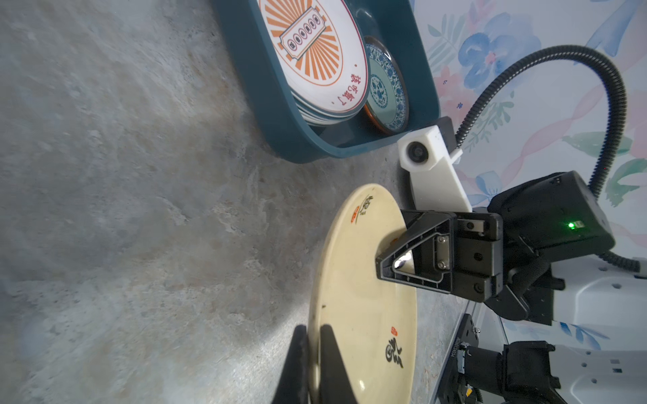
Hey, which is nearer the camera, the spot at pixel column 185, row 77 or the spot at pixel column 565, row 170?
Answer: the spot at pixel column 185, row 77
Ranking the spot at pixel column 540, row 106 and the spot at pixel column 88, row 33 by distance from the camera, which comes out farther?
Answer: the spot at pixel column 540, row 106
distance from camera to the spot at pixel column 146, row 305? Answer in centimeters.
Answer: 15.1 cm
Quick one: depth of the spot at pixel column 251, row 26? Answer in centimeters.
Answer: 16.7 cm
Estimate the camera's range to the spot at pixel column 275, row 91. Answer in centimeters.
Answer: 17.5 cm
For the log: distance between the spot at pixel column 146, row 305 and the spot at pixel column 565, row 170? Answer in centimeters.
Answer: 72.6 cm
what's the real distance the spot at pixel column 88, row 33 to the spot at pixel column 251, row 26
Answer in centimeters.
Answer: 10.9 cm
